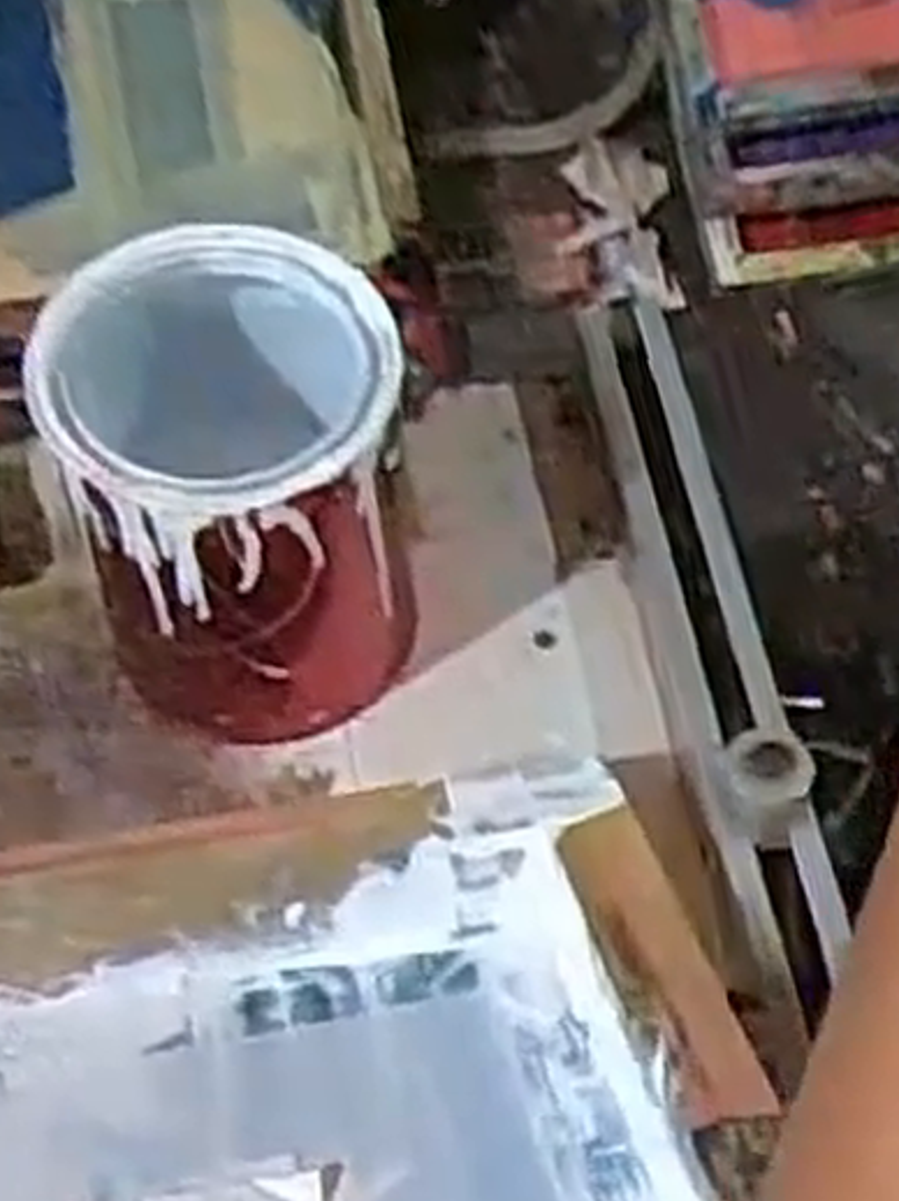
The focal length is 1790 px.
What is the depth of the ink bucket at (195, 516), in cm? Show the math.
Endpoints: (218, 225), (221, 741)
Actual size ~ 17.1 cm
Size in pixels = sqrt((221 - 218)**2 + (741 - 225)**2) = 516 px
Distance from the camera = focal length * actual size / size in pixels = 1790 * 17.1 / 516 = 59.3 cm
